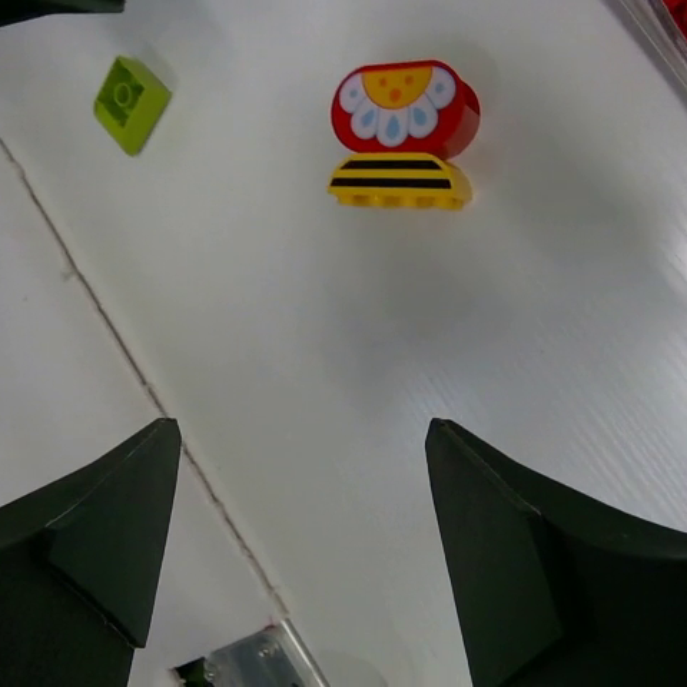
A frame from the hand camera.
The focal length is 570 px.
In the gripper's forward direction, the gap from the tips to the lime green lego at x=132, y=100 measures 25.2 cm.
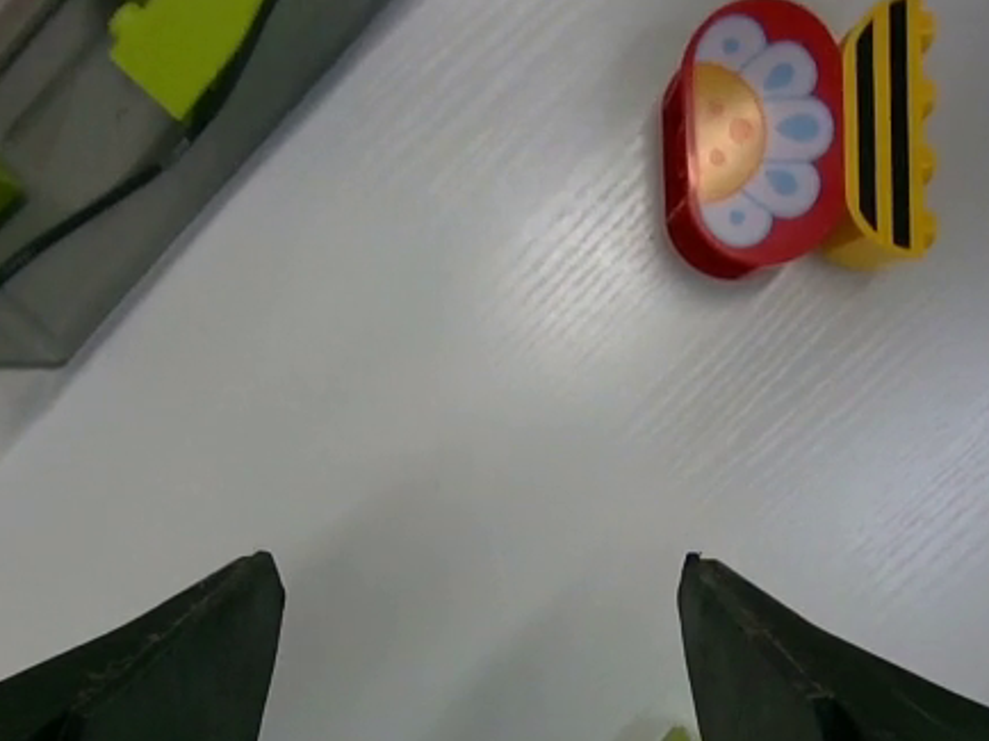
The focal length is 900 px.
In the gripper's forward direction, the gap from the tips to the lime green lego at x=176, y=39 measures 11.4 cm.
